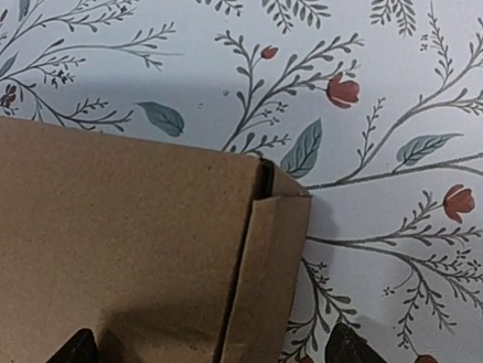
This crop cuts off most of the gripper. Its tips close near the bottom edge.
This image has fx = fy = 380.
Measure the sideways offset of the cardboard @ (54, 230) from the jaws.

4.9 centimetres to the left.

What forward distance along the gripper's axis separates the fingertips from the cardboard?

About 2.7 centimetres.

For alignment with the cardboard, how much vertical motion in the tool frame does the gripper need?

1.9 centimetres up.

